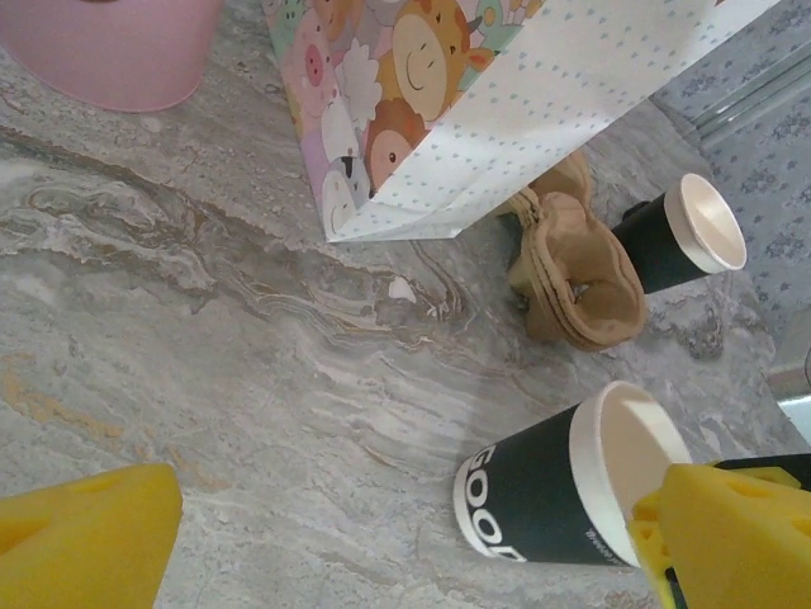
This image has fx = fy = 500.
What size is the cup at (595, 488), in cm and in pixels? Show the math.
Real size ≈ 12.9 cm
Edge pixels: (477, 550), (683, 443)
Size in the image = √((683 − 477)² + (550 − 443)²) = 232 px
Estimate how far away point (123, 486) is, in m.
0.079
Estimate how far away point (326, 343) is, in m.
0.294
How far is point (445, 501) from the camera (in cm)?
29.9
